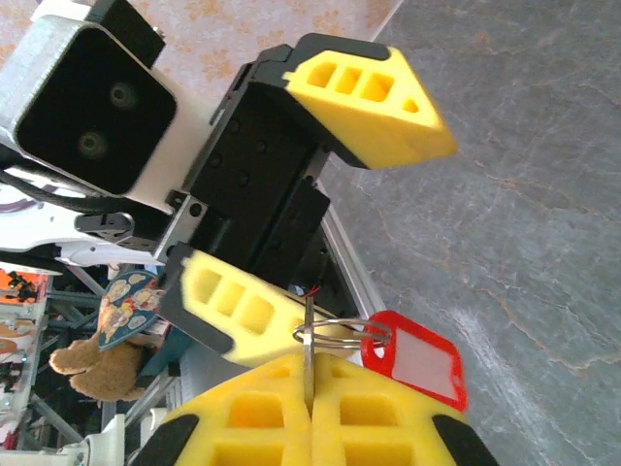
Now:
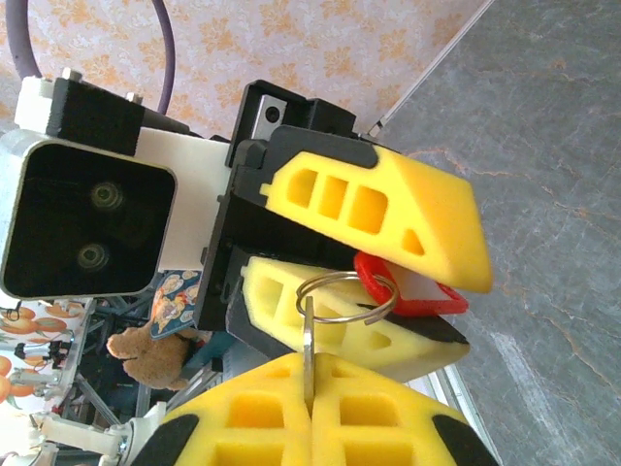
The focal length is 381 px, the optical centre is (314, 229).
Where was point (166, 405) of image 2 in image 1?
[125, 417]
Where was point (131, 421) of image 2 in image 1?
[87, 438]
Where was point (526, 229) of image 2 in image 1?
[462, 204]
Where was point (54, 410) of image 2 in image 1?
[9, 436]
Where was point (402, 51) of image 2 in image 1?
[336, 34]
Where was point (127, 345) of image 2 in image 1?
[73, 359]
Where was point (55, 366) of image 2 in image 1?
[7, 389]
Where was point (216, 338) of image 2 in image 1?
[170, 341]
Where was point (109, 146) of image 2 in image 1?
moved
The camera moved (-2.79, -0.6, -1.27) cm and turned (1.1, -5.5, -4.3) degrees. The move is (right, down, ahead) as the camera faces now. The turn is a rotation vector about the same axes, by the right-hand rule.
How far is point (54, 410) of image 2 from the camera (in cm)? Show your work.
Same point in image 1: (9, 436)
Lens distortion: small
With the camera's turn undone = (9, 436) rotated by (-1.1, 5.5, 4.3) degrees = (49, 410)
Parallax in x = 49 - 54 = -5 px, too small to triangulate
Estimated depth ≈ 257.0 cm
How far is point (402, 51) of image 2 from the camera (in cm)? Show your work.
Same point in image 1: (336, 34)
Lens distortion: small
With the camera's turn undone = (336, 34) rotated by (-1.1, 5.5, 4.3) degrees = (387, 44)
Parallax in x = 387 - 402 = -15 px
Pixels from centre = 387 - 314 = 73 px
Depth = (focal length × move right - pixels from centre × move ahead) / parallax = (381 × (-2.79) - 73 × (-1.27)) / (-15) = (-1062.99 - (-92.71)) / (-15) = -970.28 / (-15) = 64.7 cm
